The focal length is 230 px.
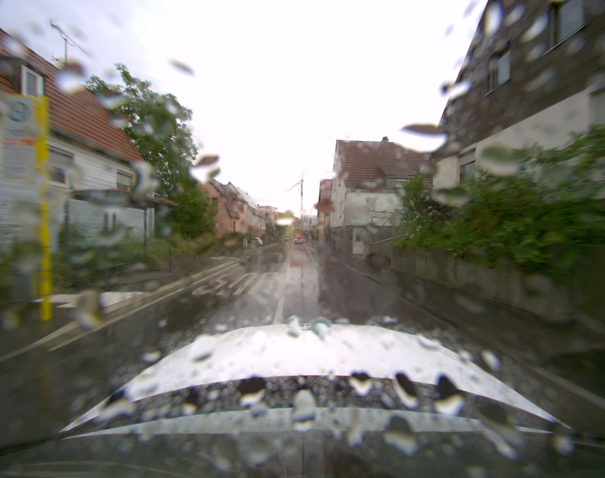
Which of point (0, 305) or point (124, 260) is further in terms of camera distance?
point (124, 260)

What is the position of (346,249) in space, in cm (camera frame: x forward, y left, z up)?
(1815, -322, -96)

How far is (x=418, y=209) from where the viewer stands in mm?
8718

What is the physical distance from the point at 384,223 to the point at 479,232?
1151 cm

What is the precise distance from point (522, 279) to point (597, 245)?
1198mm

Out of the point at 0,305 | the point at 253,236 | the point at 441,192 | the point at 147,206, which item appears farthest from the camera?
the point at 253,236

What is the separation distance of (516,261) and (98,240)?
1041 cm

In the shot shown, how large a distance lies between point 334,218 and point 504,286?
19.0 metres

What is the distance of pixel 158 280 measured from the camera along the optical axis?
7061 mm

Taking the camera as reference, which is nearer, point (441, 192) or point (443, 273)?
point (443, 273)

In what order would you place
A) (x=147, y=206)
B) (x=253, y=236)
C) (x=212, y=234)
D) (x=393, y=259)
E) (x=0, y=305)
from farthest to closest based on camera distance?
(x=253, y=236) > (x=212, y=234) > (x=393, y=259) > (x=147, y=206) > (x=0, y=305)

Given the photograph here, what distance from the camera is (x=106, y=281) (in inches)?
232

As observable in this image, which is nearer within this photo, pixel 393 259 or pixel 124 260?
pixel 124 260

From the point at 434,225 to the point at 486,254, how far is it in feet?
12.0

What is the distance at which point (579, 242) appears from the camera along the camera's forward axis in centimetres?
373

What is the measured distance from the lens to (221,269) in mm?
10634

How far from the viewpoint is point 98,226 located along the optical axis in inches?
232

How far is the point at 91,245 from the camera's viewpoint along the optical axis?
5.96 metres

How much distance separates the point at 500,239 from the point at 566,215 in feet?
3.26

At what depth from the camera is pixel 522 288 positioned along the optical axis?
163 inches

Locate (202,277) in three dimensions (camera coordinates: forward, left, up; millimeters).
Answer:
(8380, 3855, -1450)

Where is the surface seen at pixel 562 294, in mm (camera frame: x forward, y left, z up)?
(3513, -3973, -864)

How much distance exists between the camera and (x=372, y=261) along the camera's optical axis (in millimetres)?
12581
